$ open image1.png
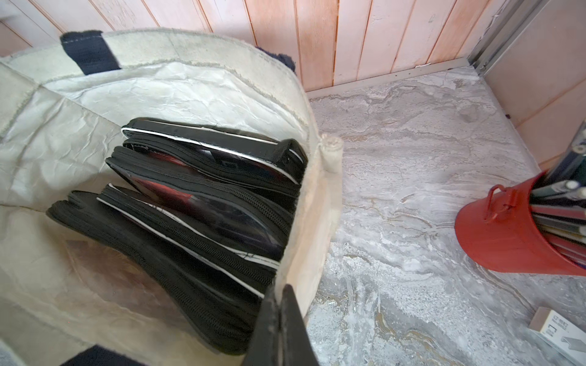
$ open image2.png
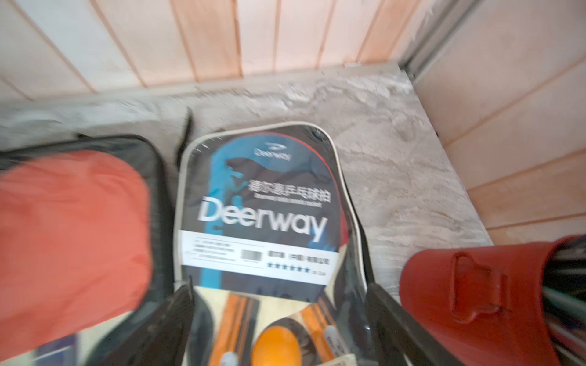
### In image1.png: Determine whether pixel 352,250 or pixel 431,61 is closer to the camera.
pixel 352,250

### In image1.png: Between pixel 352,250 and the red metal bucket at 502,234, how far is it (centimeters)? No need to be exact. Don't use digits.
seventeen centimetres

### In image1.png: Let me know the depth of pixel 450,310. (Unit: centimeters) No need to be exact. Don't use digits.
twenty-seven centimetres

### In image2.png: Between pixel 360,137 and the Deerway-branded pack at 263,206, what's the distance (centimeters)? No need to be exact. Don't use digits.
sixteen centimetres

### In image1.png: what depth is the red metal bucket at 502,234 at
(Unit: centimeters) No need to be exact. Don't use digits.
twenty-two centimetres

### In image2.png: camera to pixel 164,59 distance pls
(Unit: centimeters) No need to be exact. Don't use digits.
twenty-six centimetres

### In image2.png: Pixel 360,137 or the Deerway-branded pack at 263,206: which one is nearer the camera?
the Deerway-branded pack at 263,206

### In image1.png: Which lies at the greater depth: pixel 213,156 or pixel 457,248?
pixel 457,248

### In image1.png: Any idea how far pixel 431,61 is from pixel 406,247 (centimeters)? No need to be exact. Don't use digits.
thirty-five centimetres

